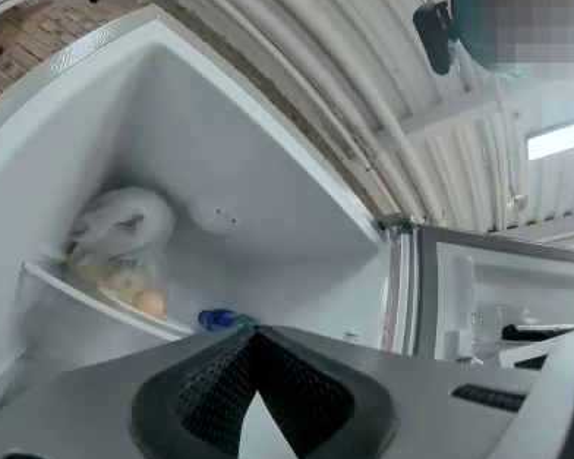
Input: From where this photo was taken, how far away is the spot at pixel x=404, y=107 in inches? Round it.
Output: It's 52 inches away.
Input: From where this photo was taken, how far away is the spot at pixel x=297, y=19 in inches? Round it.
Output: It's 36 inches away.
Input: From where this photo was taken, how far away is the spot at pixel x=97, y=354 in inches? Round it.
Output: It's 13 inches away.
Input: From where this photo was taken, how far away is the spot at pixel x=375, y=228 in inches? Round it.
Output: It's 14 inches away.
